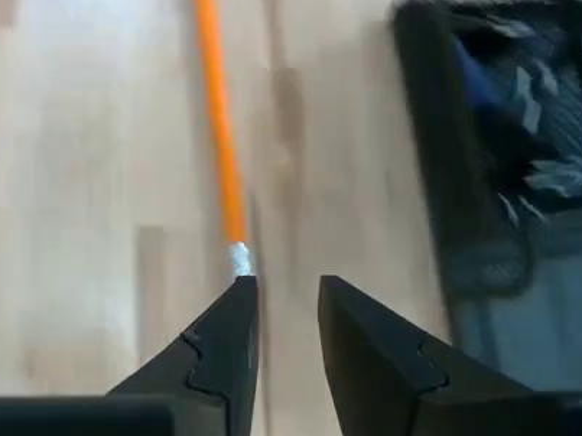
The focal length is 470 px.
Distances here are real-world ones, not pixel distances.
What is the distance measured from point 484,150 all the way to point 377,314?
107 millimetres

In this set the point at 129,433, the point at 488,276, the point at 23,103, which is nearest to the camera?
the point at 129,433

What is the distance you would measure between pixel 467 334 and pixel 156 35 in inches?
6.48

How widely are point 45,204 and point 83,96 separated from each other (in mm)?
43

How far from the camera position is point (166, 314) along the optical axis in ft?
0.52

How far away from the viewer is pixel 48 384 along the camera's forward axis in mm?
147

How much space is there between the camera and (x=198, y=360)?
6.6cm

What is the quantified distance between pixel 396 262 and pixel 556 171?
0.06 m

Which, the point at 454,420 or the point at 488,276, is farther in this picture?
the point at 488,276

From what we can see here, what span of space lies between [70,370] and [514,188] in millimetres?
163

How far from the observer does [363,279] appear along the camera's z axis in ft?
0.58

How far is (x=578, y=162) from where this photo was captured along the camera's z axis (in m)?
0.17

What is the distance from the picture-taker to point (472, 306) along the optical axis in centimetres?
18.4

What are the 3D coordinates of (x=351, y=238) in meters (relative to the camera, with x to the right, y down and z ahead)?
(0.022, 0.008, 0.180)

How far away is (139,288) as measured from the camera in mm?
160

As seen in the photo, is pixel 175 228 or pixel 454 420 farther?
pixel 175 228

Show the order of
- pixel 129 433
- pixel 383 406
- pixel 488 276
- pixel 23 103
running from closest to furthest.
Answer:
pixel 129 433
pixel 383 406
pixel 23 103
pixel 488 276

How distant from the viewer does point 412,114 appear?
0.20 meters

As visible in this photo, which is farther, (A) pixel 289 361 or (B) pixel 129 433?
(A) pixel 289 361

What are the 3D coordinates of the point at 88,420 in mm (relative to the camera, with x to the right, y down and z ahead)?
(-15, 15, 34)

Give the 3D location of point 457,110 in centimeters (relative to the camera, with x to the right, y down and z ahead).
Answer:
(5.9, -3.8, 17.3)

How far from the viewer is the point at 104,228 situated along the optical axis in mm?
161

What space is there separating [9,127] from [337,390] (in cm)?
14.5
